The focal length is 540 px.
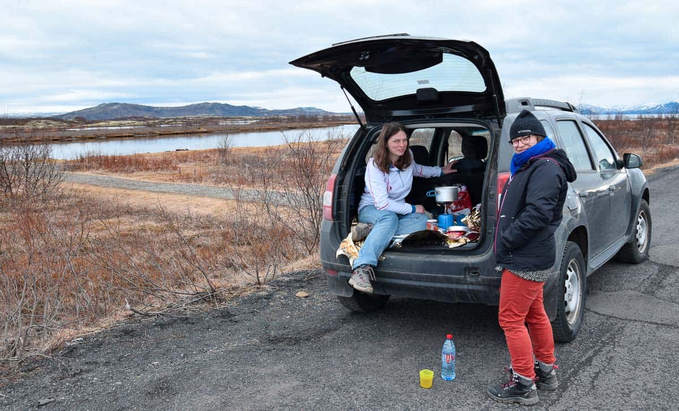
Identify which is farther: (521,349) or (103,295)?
(103,295)

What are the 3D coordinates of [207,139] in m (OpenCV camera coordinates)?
(-14.00, -6.99, 58.00)

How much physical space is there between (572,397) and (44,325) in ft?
12.9

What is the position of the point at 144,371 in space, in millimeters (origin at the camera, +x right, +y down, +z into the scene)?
(-1354, 1152, 3785)

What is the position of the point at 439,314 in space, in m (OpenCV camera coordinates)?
(0.87, 0.95, 4.73)

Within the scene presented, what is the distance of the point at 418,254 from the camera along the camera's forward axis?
12.7 ft

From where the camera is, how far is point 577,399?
3.18 metres

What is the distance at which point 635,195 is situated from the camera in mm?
5680

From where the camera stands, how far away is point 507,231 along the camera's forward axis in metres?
3.06

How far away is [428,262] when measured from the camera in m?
3.77

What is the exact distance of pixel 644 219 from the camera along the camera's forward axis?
6246 mm

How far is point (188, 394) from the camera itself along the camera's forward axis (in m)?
3.42

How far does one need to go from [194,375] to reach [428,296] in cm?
169

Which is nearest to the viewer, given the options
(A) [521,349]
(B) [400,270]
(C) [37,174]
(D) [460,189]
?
(A) [521,349]

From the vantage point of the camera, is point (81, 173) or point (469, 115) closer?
point (469, 115)

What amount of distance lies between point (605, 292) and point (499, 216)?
2655 millimetres

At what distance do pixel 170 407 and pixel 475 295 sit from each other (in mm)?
2044

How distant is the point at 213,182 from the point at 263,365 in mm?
16376

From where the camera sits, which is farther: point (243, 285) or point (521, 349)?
point (243, 285)

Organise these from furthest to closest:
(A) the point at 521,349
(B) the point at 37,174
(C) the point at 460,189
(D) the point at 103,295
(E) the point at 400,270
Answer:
1. (B) the point at 37,174
2. (D) the point at 103,295
3. (C) the point at 460,189
4. (E) the point at 400,270
5. (A) the point at 521,349

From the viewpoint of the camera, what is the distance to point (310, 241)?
788 cm

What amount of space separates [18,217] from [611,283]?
6.74 meters

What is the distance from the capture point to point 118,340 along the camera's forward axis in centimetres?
439
